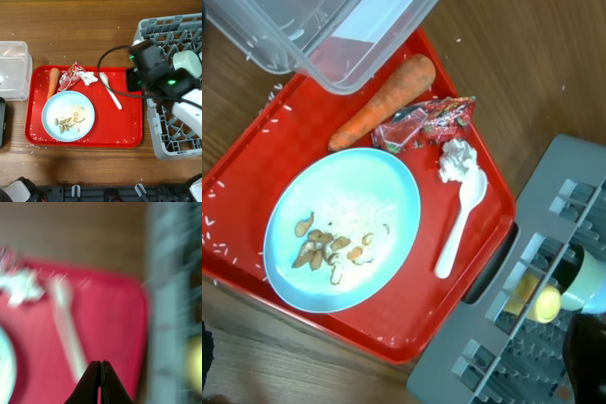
Given the spot at (442,160) and the small yellow cup at (544,304), the farther one from the lens is the small yellow cup at (544,304).
The spot at (405,93) appears at a camera distance of 35.4 cm.
The picture puts the spot at (226,334) at a depth of 35.4 cm.
Between the spot at (367,170) and the spot at (389,42), the more distant from the lens is the spot at (367,170).
Seen from the camera, the spot at (202,318) lies at a depth of 33.2 cm.
The distance of the spot at (389,42) from the small yellow cup at (544,304) is about 45.9 cm.
